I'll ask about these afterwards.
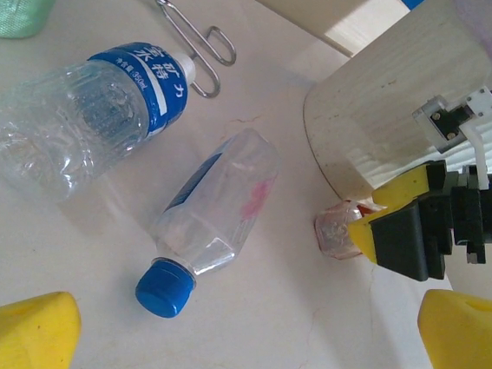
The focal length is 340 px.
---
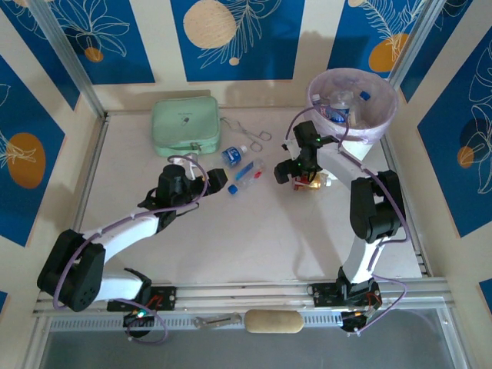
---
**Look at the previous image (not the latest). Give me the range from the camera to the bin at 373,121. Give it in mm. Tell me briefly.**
Approximately 390 mm.

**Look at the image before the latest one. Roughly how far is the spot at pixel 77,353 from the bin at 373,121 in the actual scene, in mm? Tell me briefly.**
Best guess: 354 mm.

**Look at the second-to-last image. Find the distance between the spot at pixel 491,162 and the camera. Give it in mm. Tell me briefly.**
Roughly 347 mm from the viewpoint.

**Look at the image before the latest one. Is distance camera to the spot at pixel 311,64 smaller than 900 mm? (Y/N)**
Y

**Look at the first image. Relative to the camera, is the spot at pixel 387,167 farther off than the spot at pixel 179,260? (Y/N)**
Y

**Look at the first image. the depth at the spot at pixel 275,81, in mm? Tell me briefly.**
453 mm or so.

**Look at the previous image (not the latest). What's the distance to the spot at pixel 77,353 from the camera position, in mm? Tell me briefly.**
I'd say 186 mm.

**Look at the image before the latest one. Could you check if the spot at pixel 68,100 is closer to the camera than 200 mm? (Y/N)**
Y

